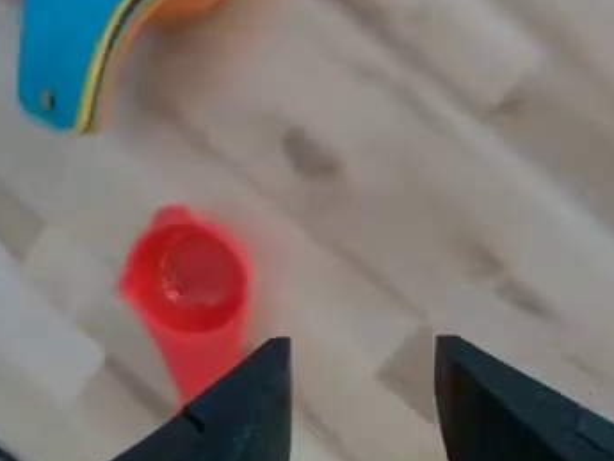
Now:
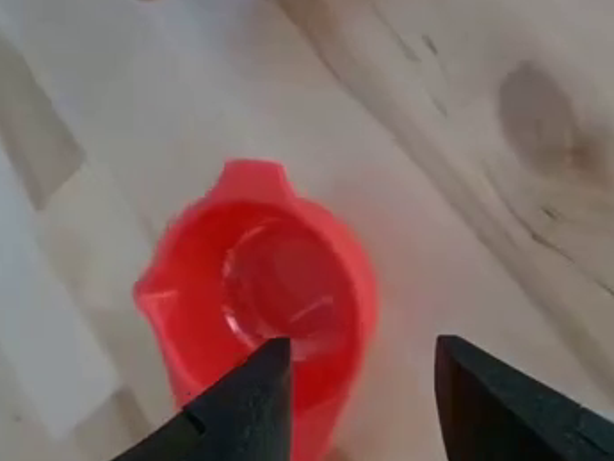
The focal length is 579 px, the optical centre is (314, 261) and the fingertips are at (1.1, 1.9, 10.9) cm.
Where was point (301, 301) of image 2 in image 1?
[211, 272]
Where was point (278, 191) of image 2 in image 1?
[188, 218]
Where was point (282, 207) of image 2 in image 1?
[192, 226]
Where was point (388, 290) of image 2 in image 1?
[255, 259]
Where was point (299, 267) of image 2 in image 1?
[206, 255]
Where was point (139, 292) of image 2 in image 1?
[119, 287]
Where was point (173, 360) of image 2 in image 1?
[150, 321]
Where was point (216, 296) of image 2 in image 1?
[160, 280]
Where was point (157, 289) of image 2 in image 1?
[129, 283]
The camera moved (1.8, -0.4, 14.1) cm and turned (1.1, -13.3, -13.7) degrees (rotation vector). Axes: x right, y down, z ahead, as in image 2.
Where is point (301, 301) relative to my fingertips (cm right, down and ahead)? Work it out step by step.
Same point in image 1: (211, 272)
Lens distortion: small
Without the rotation = (211, 272) rotated by (-1.1, 13.3, 13.7) degrees = (344, 274)
Parallax in x = 344 - 301 = 43 px
Pixels from centre = 344 - 314 = 30 px
Depth = (focal length × move right - pixels from centre × move ahead) / parallax = (579 × 1.8 - 30 × 14.1) / 43 = (1042.2 - 423) / 43 = 619.2 / 43 = 14.4 cm
Right of the camera = (x - centre x) × depth / focal length = (301 - 314) × 14.4 / 579 = -0.3 cm
Down from the camera = (y - centre y) × depth / focal length = (301 - 261) × 14.4 / 579 = 1.0 cm
From the fingertips = (right, down, depth) - fingertips = (-0.3, 1.0, 14.4) - (1.1, 1.9, 10.9) = (-1.4, -0.9, 3.5) cm
Between the fingers? no
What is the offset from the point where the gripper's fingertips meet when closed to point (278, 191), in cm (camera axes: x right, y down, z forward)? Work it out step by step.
Same point in image 1: (188, 218)
Lens distortion: small
Without the rotation = (188, 218) rotated by (-1.1, 13.3, 13.7) degrees = (335, 218)
Parallax in x = 335 - 278 = 57 px
Pixels from centre = 335 - 314 = 21 px
Depth = (focal length × move right - pixels from centre × move ahead) / parallax = (579 × 1.8 - 21 × 14.1) / 57 = (1042.2 - 296.1) / 57 = 746.1 / 57 = 13.1 cm
Right of the camera = (x - centre x) × depth / focal length = (278 - 314) × 13.1 / 579 = -0.8 cm
Down from the camera = (y - centre y) × depth / focal length = (191 - 261) × 13.1 / 579 = -1.6 cm
From the fingertips = (right, down, depth) - fingertips = (-0.8, -1.6, 13.1) - (1.1, 1.9, 10.9) = (-1.9, -3.5, 2.2) cm
Between the fingers? no
